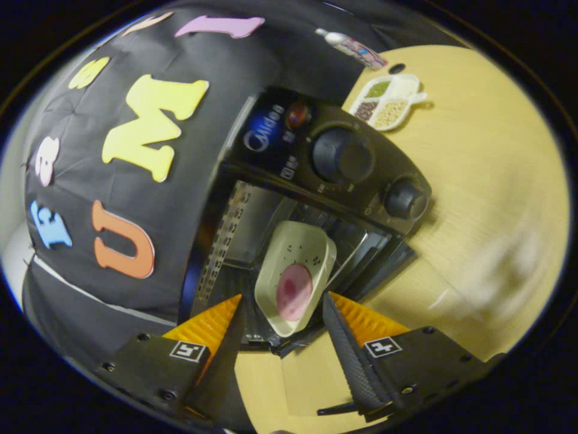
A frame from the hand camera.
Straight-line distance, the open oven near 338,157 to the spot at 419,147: 187 mm.
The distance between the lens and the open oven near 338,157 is 95 mm.
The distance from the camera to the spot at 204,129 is 435 mm.
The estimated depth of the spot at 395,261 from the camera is 167 mm.
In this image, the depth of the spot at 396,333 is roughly 74 mm.
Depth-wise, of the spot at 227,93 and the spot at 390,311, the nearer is the spot at 390,311.
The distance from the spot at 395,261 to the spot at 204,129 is 531 mm.
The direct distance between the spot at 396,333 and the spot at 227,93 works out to 588 mm.
